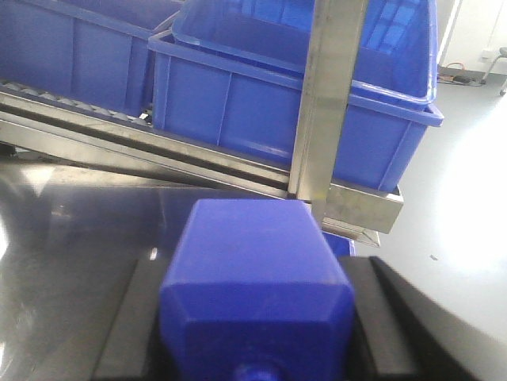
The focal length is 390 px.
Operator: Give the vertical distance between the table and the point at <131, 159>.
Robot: About 2.2 centimetres.
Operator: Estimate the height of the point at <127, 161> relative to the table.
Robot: About 1.8 centimetres.
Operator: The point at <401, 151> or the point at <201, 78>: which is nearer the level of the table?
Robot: The point at <401, 151>.
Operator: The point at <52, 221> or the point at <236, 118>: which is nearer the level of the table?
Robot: The point at <52, 221>.
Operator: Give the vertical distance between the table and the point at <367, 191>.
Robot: About 1.5 centimetres.
